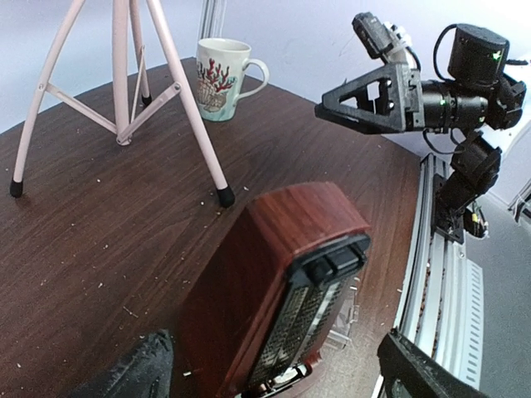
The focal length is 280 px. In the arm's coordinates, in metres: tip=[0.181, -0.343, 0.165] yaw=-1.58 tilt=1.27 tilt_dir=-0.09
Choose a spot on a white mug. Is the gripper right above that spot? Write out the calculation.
White mug: pixel (224, 60)
Where the gripper would land: (259, 369)
Offset right in the picture ~ -0.083 m
Offset up in the picture ~ 0.418 m
Picture right, in the arm's axes = (cos(yaw), sin(yaw)) = (cos(-1.58), sin(-1.58)) = (-0.009, -1.000)
Picture up, in the arm's axes = (-sin(yaw), cos(yaw)) = (1.000, -0.009)
Move = offset right * picture right + offset up * picture up = -0.083 * (-0.009, -1.000) + 0.418 * (1.000, -0.009) = (0.419, 0.079) m
New position = tip + move = (0.181, -0.343) + (0.419, 0.079) = (0.600, -0.264) m
Length of the move = sqrt(0.419**2 + 0.079**2) = 0.426 m
Lined up (within 0.02 m)? 0.426 >= 0.02, so no
